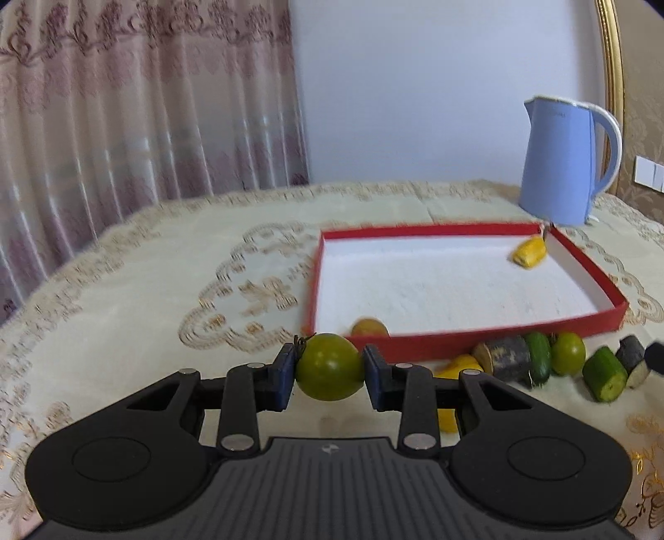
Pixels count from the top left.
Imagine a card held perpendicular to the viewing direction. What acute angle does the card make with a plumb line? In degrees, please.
Roughly 31 degrees.
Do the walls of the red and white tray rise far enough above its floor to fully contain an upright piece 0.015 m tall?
Yes.
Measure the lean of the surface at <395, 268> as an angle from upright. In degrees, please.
Roughly 89 degrees.
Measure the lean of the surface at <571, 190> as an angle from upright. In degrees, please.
Roughly 6 degrees.
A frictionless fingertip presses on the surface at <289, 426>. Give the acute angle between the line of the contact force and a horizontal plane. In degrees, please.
Roughly 90 degrees.
